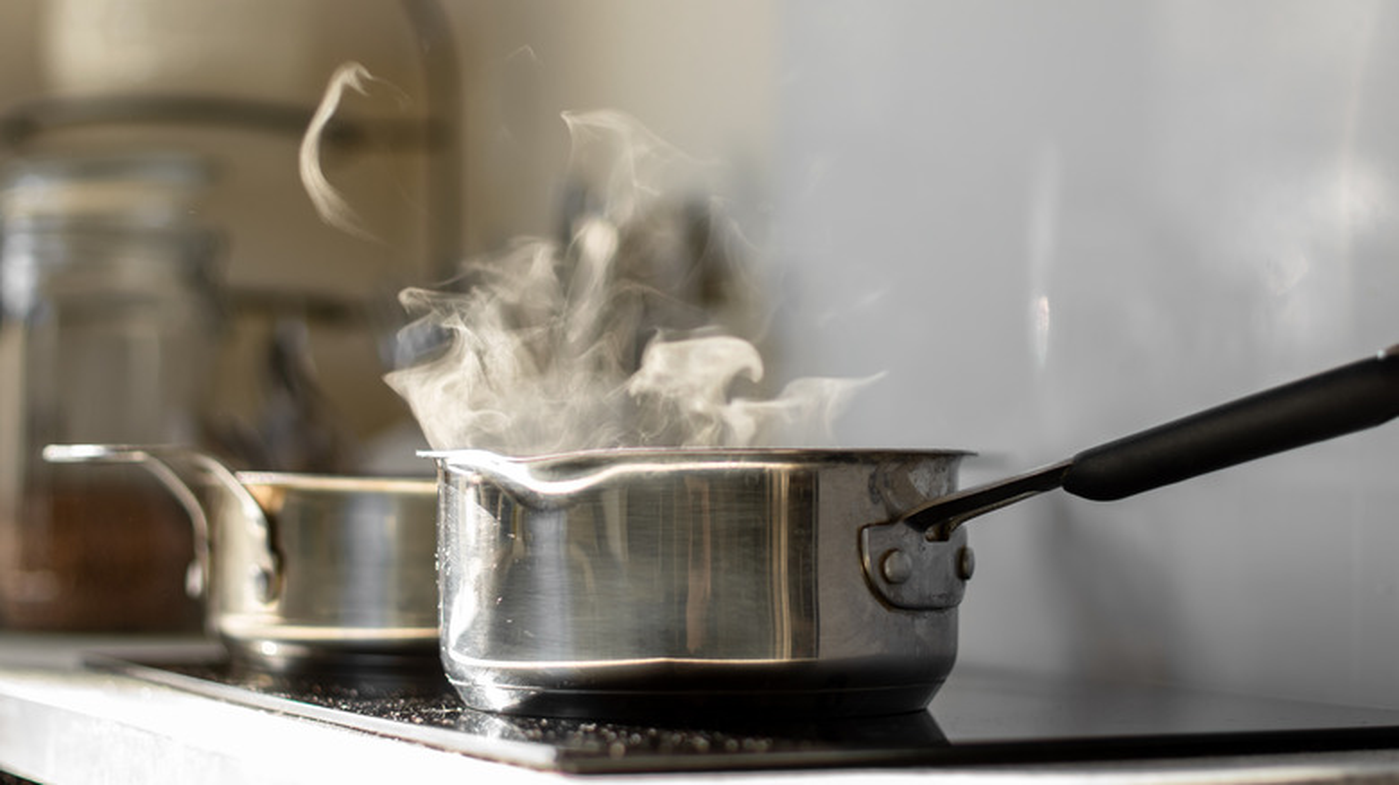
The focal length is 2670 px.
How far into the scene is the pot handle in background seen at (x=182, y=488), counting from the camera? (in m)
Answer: Estimated at 1.014 meters.
